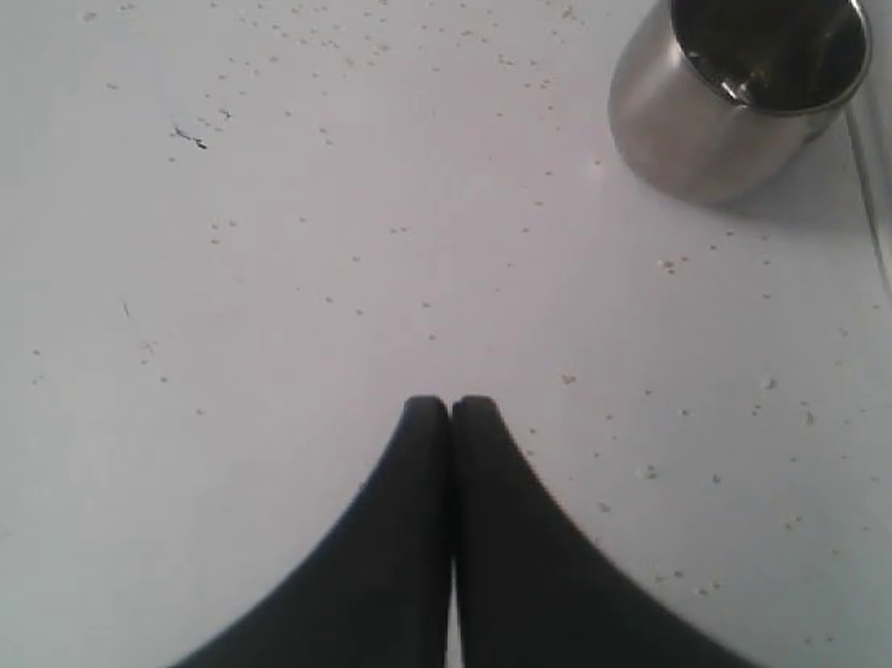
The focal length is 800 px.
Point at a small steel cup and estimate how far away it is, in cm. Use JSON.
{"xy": [751, 52], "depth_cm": 29.5}
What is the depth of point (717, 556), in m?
0.26
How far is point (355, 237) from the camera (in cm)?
29.2
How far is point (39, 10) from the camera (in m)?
0.32
